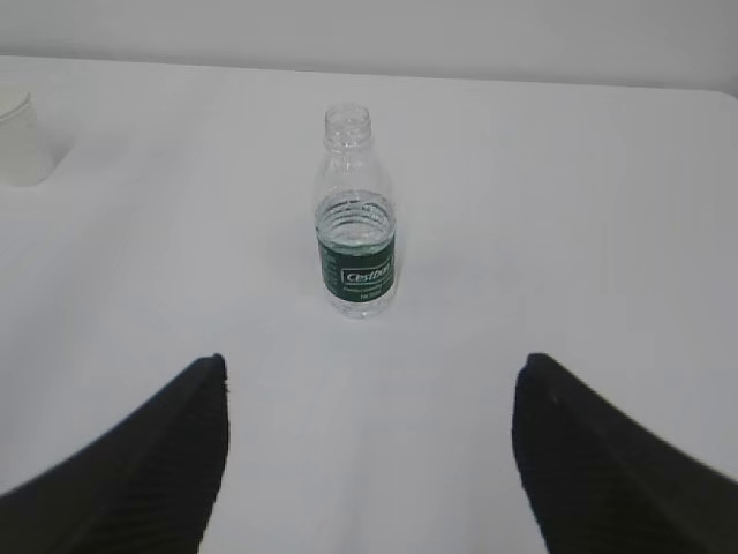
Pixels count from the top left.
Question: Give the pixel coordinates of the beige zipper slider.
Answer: not in the image

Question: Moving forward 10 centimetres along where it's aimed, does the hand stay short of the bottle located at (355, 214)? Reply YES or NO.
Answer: YES

